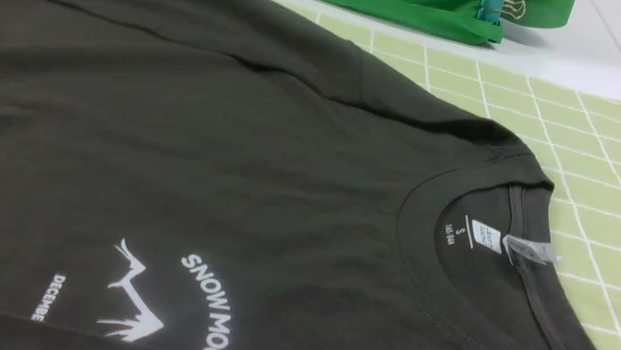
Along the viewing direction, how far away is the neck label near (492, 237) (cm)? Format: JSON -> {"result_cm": 40.2}
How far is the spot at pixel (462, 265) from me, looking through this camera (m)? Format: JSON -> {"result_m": 0.376}
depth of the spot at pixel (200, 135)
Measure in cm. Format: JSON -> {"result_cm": 41.2}
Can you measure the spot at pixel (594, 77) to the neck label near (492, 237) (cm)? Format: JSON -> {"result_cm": 34.8}
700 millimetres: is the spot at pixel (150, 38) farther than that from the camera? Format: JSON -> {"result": false}
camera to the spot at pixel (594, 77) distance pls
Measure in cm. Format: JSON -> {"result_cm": 67.5}
